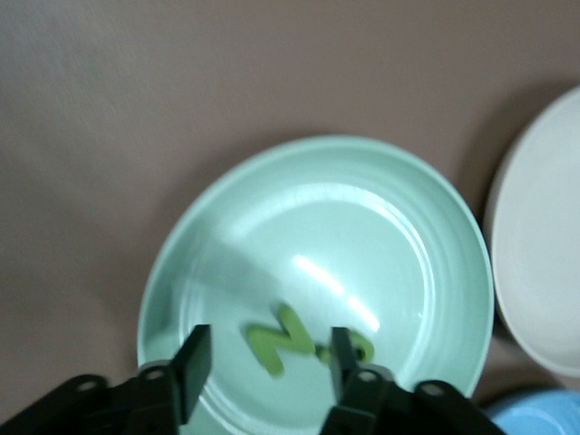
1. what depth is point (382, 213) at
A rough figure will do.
21 centimetres
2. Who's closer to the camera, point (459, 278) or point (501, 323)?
point (459, 278)
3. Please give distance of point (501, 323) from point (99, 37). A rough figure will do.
30 centimetres
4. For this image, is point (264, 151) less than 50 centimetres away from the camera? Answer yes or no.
yes
